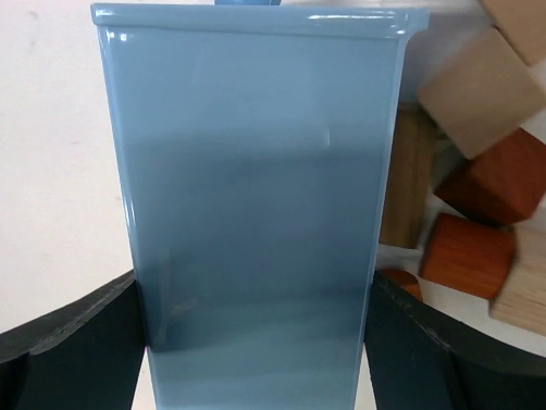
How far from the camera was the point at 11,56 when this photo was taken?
0.793 feet

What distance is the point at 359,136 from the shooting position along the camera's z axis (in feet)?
0.345

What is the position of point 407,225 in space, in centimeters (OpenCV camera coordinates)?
(5.7, 0.9, 18.0)

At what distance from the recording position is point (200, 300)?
124 mm

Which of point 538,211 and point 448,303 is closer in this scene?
point 538,211

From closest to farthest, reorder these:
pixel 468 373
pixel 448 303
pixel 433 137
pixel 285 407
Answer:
pixel 468 373, pixel 285 407, pixel 433 137, pixel 448 303

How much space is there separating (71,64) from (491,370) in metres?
0.240

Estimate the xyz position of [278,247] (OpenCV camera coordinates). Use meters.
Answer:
(0.002, 0.012, 0.117)

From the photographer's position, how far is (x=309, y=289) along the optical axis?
122mm

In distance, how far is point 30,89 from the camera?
24.6cm

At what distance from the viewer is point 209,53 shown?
0.097m

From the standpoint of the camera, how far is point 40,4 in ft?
0.724

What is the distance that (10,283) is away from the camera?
1.123 feet

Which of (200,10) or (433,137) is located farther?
(433,137)

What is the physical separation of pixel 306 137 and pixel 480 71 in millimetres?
69

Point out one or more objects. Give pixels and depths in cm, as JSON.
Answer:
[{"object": "wood blocks", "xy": [495, 170], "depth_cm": 15.8}, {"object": "light-blue box", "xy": [257, 202], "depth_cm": 11.2}]

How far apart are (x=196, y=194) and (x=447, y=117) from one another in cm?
8.9

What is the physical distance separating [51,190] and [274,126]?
0.225 m
